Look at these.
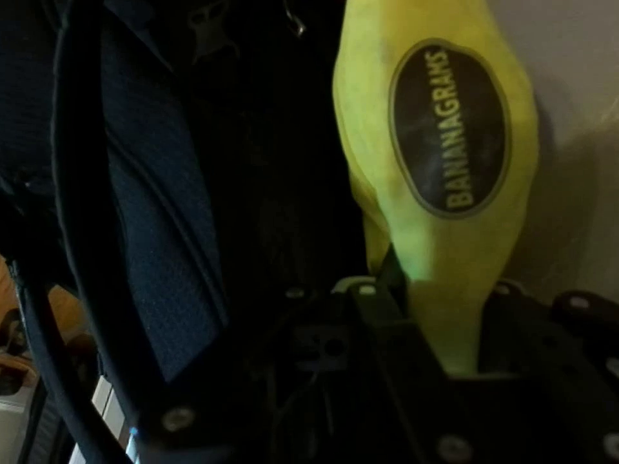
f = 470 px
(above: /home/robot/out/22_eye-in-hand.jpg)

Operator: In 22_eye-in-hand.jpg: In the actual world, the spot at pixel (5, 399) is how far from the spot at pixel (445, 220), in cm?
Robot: 257.6 cm
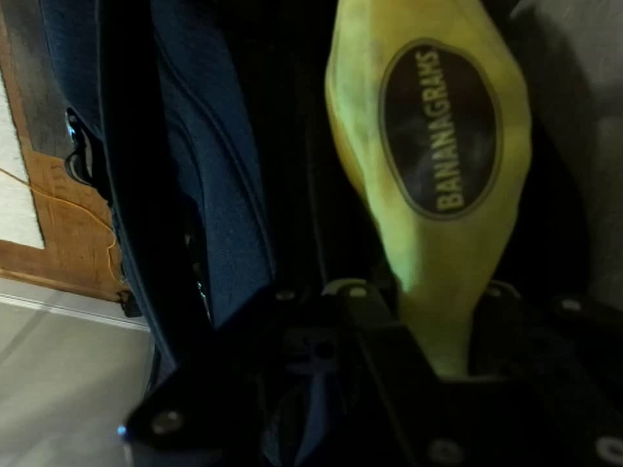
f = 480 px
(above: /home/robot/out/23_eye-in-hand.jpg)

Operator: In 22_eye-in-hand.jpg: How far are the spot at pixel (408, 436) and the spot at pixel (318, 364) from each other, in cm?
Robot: 4.9 cm
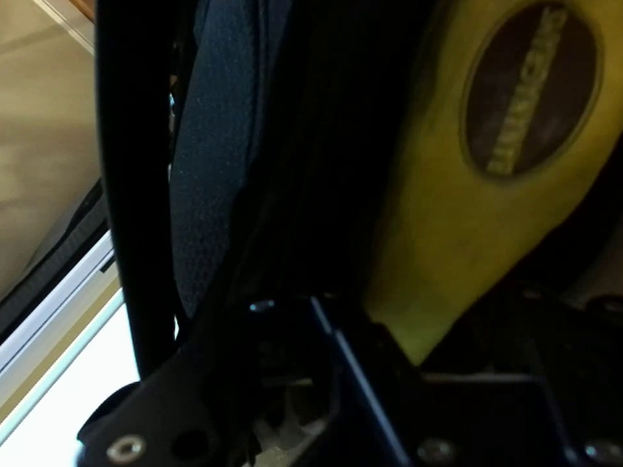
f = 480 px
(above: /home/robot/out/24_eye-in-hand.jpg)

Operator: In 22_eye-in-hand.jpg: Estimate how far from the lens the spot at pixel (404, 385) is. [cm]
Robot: 8.3 cm
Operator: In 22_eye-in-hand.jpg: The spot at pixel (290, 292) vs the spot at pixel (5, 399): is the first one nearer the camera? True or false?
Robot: true
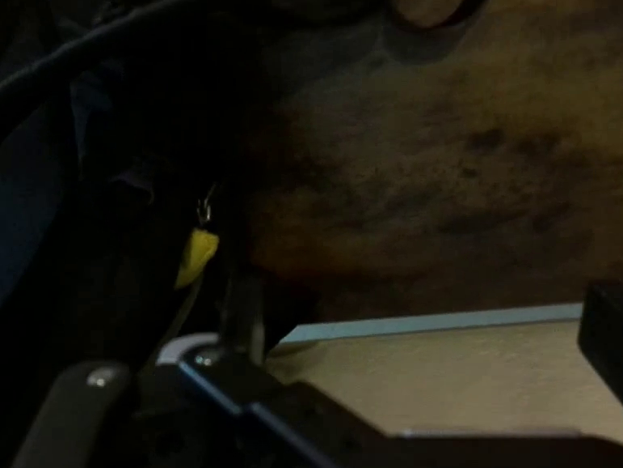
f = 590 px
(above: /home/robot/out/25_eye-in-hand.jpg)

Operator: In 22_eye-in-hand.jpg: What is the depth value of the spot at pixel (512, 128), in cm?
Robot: 11.7 cm
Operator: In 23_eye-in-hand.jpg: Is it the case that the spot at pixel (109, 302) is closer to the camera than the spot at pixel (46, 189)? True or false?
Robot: false
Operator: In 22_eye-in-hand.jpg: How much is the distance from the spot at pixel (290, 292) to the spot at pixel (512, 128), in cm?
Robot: 7.2 cm
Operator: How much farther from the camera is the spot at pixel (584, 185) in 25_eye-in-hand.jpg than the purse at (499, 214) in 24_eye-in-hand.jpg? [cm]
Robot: 24.8 cm
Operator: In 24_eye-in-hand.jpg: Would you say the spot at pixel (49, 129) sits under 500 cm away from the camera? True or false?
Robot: true
